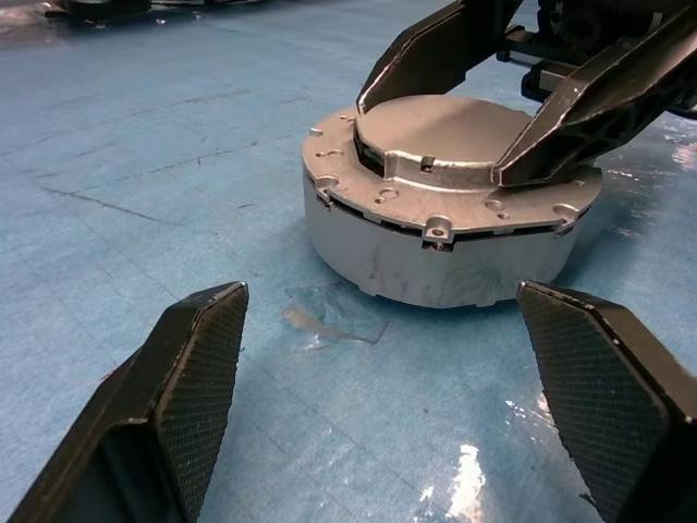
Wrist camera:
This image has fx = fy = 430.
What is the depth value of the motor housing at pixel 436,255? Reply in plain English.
The motor housing at pixel 436,255 appears at a camera distance of 4.3 inches.
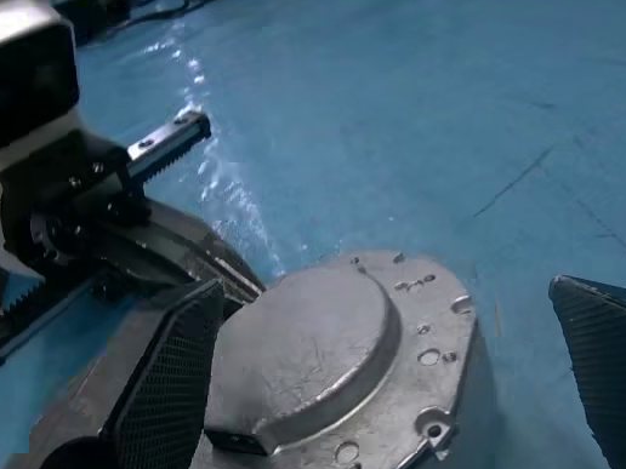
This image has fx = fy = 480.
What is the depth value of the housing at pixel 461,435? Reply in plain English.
The housing at pixel 461,435 appears at a camera distance of 3.8 inches.
